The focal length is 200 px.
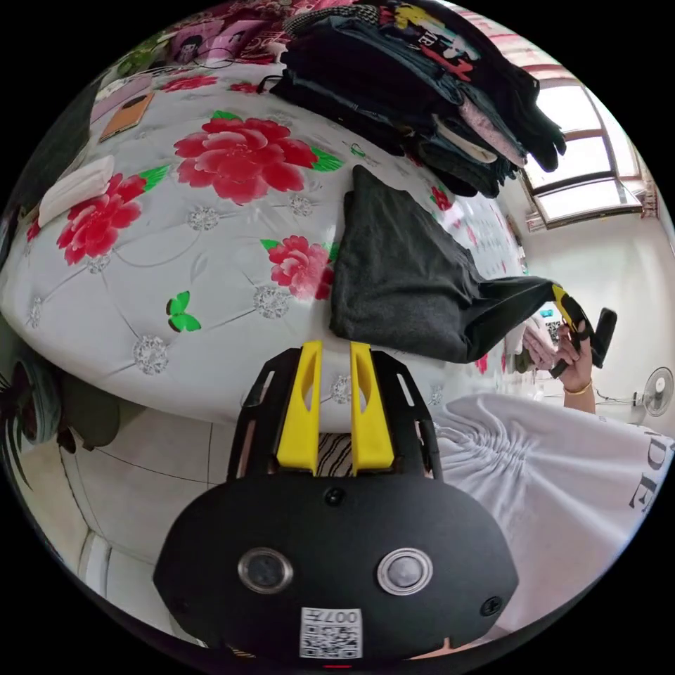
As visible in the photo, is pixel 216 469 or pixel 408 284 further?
pixel 216 469

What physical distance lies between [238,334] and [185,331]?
0.050 meters

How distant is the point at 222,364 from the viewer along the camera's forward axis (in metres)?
0.163

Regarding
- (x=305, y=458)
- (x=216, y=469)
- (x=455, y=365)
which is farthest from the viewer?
(x=216, y=469)

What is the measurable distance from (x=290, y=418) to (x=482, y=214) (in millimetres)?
1271

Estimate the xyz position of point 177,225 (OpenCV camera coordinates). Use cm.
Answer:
(-17.2, -12.6, 14.5)

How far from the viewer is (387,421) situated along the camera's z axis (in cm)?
7.4

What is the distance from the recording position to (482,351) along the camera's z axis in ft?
1.186

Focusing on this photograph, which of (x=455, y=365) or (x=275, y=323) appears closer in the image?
(x=275, y=323)

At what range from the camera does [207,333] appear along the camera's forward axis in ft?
0.519

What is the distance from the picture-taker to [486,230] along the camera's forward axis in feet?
2.369

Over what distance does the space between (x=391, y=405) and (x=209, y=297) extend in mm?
180

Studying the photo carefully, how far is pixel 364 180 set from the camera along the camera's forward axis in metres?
0.267

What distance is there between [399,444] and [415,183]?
1.942 feet

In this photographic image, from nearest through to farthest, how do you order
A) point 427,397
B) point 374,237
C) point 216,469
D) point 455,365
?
point 374,237 → point 427,397 → point 455,365 → point 216,469

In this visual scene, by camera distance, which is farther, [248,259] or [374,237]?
[374,237]

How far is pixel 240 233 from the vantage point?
0.599 ft

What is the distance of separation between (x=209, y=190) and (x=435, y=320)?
378 millimetres

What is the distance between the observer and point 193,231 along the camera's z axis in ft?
0.509

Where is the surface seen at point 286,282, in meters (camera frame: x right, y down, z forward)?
(-0.057, -0.066, 0.205)

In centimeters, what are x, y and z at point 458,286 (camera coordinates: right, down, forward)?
(28.2, -13.3, 40.4)

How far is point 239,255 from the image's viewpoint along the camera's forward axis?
0.181 meters

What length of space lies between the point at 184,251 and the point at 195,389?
137 mm
